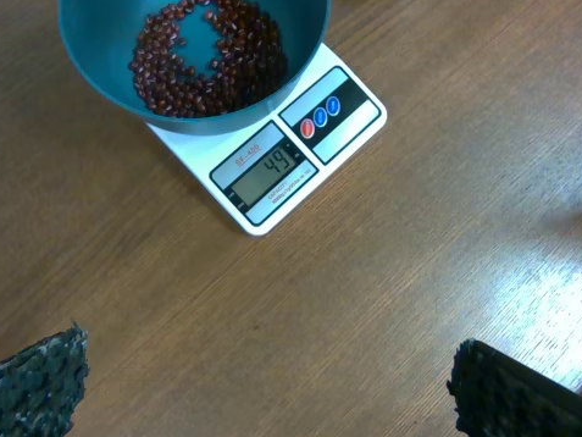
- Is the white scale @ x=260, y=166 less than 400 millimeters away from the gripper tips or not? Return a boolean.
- true
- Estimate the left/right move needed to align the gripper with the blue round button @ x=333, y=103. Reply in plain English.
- From here, 47 millimeters right.
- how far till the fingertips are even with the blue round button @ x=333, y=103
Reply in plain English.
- Approx. 261 millimeters.
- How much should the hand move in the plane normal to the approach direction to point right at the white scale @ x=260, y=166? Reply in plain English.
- Move 12 millimeters left and 28 millimeters down.
